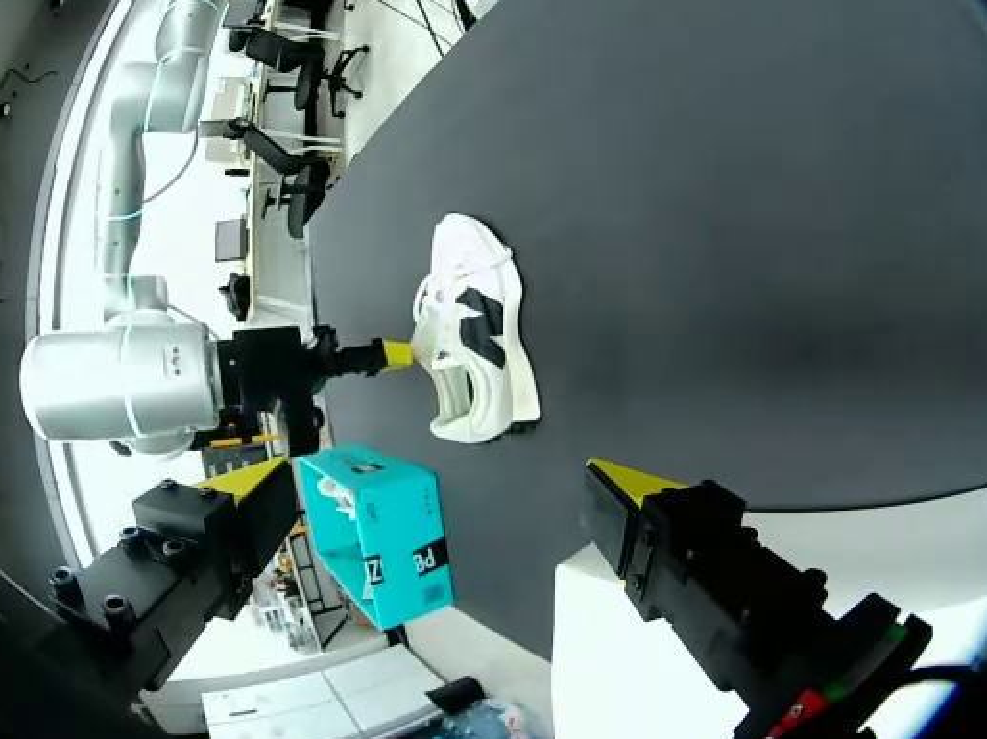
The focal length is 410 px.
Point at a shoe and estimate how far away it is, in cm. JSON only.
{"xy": [467, 304], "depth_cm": 45.9}
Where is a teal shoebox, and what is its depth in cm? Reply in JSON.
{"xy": [386, 553], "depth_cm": 58.7}
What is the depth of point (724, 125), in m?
0.257
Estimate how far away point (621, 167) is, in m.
0.355
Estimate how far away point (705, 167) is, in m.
0.281
